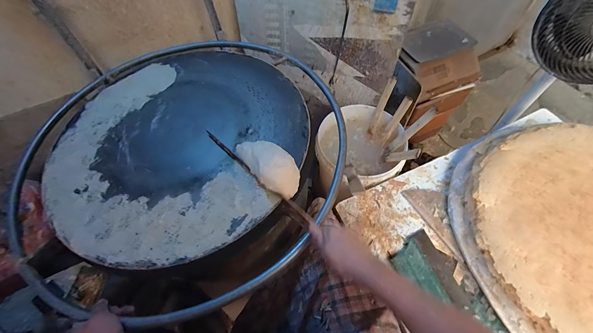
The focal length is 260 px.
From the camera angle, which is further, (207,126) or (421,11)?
(421,11)

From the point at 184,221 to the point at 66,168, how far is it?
1.179 feet

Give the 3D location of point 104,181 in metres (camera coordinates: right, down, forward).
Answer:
(-0.441, 0.034, 0.604)

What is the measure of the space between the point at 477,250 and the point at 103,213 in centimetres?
84.6

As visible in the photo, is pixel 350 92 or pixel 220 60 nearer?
pixel 220 60

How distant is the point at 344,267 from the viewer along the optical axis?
0.410 m

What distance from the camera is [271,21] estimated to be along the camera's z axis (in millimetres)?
958

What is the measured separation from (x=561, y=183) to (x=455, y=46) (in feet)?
2.737

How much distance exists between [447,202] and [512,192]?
0.463ft

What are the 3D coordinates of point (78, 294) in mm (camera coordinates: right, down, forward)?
(-566, 331, 682)

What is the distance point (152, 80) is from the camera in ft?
2.511

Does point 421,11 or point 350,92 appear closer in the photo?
point 350,92

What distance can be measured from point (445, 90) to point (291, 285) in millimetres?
1122

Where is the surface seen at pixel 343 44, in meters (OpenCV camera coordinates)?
(0.164, -0.427, 0.921)

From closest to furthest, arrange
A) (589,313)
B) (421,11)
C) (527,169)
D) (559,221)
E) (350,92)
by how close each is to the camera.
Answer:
(589,313) → (559,221) → (527,169) → (350,92) → (421,11)

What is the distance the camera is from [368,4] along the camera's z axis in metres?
0.806

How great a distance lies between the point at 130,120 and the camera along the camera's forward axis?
2.295ft

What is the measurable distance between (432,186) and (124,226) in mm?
777

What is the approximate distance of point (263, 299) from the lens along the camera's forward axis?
0.651 metres

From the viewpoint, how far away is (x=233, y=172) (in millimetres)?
582

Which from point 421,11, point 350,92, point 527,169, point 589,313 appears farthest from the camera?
point 421,11

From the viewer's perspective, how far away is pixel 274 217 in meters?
0.542

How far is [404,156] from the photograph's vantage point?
0.765 metres
